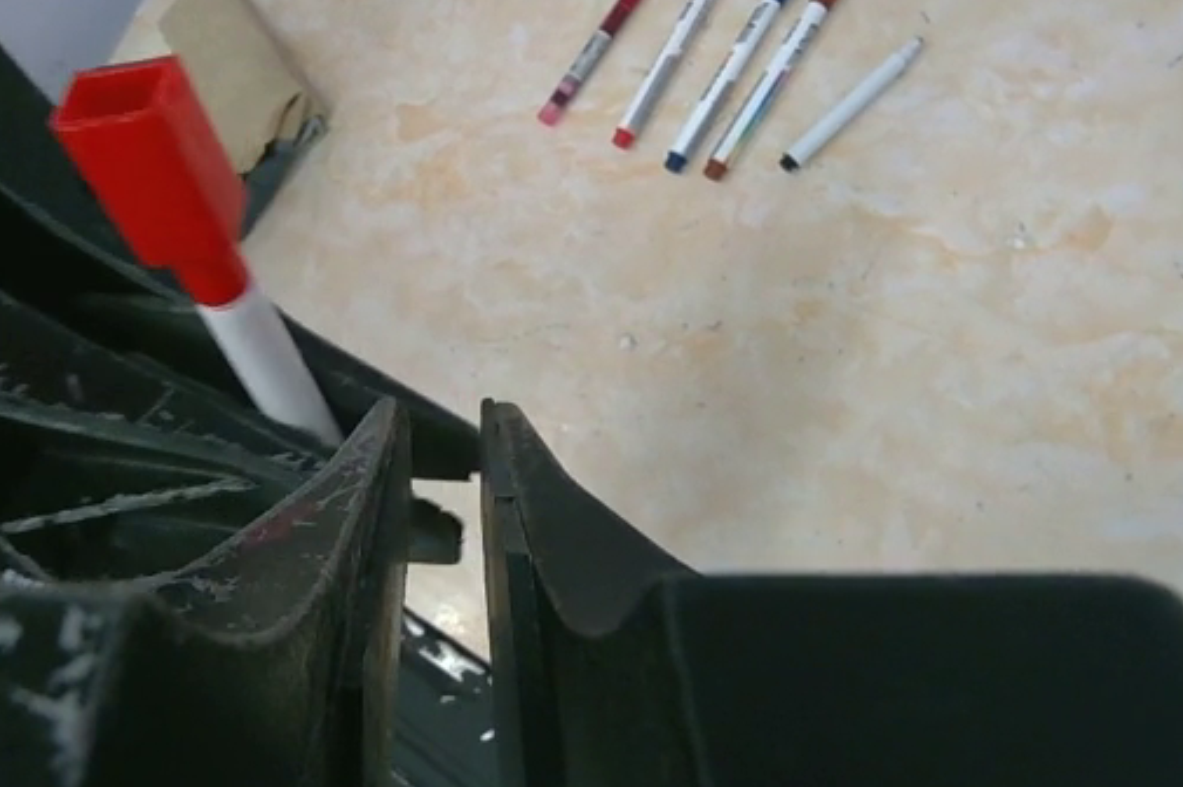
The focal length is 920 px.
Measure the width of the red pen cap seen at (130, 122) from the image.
approximately 1.6 cm
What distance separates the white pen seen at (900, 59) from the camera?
approximately 42.1 cm
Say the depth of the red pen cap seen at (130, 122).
approximately 9.9 cm
